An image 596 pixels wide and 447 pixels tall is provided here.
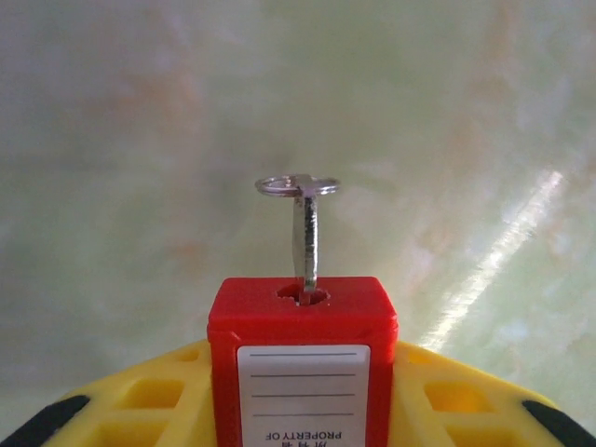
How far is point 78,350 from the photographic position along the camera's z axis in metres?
0.12

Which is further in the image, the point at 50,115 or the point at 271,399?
the point at 50,115

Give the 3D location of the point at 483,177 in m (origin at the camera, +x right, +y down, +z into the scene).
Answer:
(0.058, -0.014, 0.114)

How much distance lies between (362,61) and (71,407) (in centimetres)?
11.0

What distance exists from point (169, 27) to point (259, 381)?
0.336ft

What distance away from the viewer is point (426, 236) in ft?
0.38

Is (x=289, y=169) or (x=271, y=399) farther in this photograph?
(x=289, y=169)

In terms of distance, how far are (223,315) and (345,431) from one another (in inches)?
1.39

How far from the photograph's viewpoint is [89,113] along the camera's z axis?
0.11 metres

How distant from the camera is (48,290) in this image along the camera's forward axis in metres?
0.12

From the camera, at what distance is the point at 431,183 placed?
0.374ft

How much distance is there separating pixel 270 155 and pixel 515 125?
0.08 meters

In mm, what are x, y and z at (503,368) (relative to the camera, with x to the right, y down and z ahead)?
(69, 49, 121)

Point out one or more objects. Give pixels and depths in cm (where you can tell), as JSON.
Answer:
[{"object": "red lock", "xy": [303, 326], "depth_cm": 7.1}, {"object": "key", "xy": [304, 234]}]

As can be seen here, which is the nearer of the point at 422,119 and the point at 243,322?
the point at 243,322

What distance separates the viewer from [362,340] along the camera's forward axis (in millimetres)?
71

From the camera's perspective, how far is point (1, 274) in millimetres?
120

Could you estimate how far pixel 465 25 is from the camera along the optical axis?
108mm
